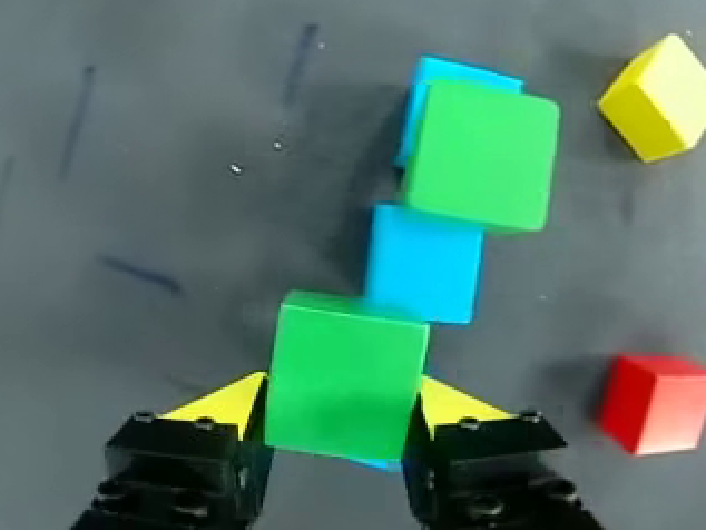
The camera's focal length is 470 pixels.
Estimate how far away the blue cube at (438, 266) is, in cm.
12.7
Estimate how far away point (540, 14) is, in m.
0.157
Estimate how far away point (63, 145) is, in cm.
16.4
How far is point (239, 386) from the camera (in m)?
0.095
